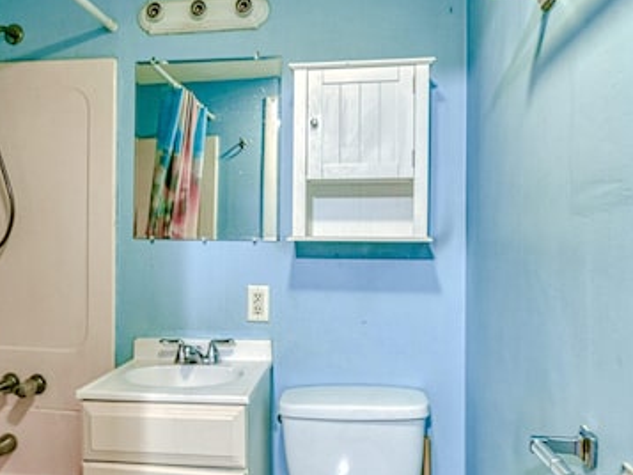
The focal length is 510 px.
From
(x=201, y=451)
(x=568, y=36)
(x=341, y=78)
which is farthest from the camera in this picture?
(x=341, y=78)

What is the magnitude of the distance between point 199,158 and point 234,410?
0.92 m

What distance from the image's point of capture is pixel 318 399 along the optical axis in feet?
5.32

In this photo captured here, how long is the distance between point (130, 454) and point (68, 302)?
0.74m

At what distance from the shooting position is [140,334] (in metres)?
1.82

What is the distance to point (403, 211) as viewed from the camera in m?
1.80

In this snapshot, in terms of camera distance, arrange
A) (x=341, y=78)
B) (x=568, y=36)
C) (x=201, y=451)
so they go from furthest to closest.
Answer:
(x=341, y=78) → (x=201, y=451) → (x=568, y=36)

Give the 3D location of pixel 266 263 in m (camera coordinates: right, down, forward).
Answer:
(-0.19, 0.09, 1.81)

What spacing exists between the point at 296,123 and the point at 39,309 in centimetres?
119

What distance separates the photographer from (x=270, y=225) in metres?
1.81

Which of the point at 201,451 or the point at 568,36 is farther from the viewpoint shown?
the point at 201,451

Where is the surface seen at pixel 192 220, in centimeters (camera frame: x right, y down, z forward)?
(-47, -6, 183)

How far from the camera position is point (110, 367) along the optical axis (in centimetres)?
180

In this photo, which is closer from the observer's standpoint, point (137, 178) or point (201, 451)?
point (201, 451)

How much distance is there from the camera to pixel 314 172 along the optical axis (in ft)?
5.53

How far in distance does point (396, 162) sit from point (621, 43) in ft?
3.15

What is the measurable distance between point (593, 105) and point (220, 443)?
1140 mm

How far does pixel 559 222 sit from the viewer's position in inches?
37.2

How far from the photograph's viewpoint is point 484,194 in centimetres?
153

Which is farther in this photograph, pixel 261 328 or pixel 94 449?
pixel 261 328

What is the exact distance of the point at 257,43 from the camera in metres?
1.83

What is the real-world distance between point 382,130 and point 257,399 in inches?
37.2

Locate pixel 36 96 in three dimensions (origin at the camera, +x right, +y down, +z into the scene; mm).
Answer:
(-1077, -538, 1853)
